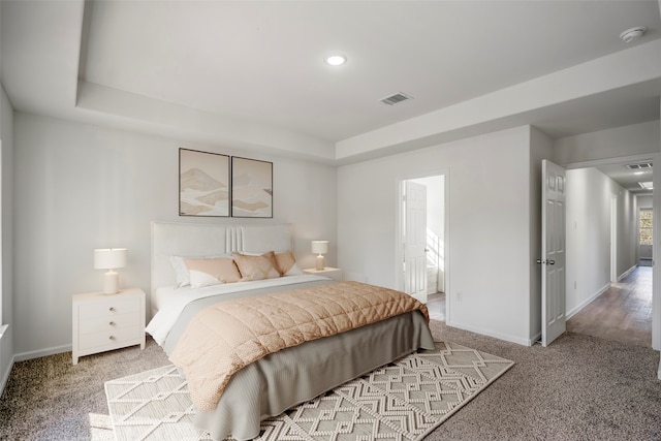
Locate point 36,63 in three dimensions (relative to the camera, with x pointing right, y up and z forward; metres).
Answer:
(-1.96, 1.04, 2.23)

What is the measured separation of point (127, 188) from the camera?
371cm

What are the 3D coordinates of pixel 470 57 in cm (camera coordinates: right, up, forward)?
(110, 128, 262)

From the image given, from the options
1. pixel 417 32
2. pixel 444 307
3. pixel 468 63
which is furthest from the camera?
pixel 444 307

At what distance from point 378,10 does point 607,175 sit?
22.1 feet

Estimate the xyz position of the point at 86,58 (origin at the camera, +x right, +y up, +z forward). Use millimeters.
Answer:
(-1916, 1272, 2627)

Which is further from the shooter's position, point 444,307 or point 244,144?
point 444,307

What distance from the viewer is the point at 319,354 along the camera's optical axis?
2.46 meters

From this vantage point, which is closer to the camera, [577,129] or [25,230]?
[25,230]

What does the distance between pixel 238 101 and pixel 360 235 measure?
2.85m

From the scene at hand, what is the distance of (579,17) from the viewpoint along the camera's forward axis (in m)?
2.13

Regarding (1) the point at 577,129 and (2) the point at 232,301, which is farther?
(1) the point at 577,129

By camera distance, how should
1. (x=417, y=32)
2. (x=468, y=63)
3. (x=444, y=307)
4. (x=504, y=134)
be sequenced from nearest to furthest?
(x=417, y=32), (x=468, y=63), (x=504, y=134), (x=444, y=307)

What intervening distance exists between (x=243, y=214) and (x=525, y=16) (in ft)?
12.1

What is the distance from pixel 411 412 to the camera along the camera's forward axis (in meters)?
2.25

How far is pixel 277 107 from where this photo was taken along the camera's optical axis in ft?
12.2

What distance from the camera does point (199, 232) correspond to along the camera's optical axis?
13.4 feet

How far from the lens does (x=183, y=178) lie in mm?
4082

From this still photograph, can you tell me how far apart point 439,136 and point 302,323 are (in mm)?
2761

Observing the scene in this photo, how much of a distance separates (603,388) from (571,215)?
3.08 metres

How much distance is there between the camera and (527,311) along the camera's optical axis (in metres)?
3.56

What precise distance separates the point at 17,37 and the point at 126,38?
0.61m

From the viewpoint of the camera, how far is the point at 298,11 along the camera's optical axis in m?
2.07
